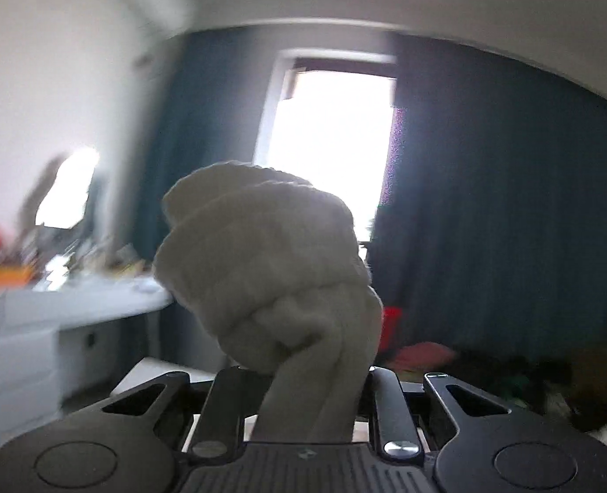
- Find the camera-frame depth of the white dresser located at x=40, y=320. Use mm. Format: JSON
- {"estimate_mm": 908}
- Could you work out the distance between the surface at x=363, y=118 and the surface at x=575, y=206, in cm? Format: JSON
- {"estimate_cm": 141.4}
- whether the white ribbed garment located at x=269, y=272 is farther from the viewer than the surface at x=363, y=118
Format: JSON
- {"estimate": false}
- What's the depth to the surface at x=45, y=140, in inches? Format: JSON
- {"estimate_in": 47.1}
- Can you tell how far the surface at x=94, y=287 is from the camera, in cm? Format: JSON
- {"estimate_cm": 121.9}
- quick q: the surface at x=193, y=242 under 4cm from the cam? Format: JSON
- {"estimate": false}
